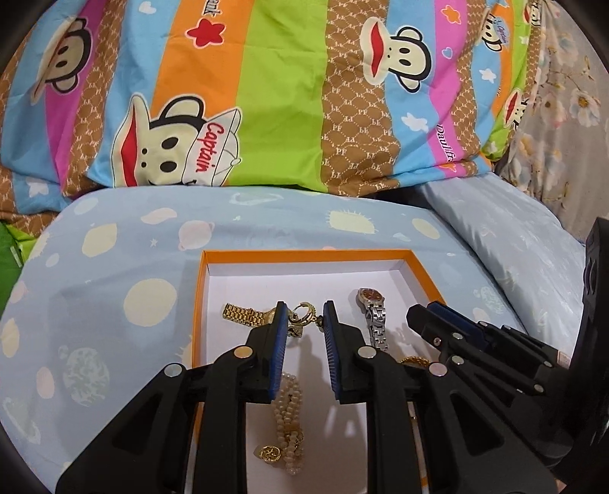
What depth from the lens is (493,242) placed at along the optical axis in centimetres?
29.0

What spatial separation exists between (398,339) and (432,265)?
0.134 metres

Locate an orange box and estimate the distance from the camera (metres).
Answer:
(305, 255), 0.208 metres

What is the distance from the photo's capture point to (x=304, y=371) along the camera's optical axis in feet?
0.500

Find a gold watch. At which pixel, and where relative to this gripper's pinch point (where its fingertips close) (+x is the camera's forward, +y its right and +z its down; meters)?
[244, 314], offset (0.044, -0.047, 0.018)

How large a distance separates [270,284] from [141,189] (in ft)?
0.799

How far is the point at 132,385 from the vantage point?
110 millimetres

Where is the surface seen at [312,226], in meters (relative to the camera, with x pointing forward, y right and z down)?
(0.278, 0.010, -0.024)

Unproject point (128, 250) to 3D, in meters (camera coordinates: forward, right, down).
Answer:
(0.192, -0.181, 0.003)

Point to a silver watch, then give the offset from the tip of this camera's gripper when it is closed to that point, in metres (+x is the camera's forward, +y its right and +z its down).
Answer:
(375, 319), offset (0.057, 0.061, 0.028)

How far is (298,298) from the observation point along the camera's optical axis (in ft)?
0.654

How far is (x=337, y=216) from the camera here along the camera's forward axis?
1.002 ft

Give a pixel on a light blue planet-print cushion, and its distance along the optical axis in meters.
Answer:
[133, 266], 0.181 meters

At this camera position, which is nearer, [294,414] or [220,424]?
[220,424]

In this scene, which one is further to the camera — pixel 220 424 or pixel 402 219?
pixel 402 219

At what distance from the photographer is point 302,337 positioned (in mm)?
173

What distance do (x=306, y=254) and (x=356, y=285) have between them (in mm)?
60

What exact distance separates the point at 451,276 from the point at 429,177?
235mm

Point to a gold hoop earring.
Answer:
(305,310)

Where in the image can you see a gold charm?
(271, 454)

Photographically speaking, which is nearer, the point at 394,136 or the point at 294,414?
the point at 294,414

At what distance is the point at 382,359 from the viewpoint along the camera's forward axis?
0.070m

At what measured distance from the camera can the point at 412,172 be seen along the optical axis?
410 millimetres
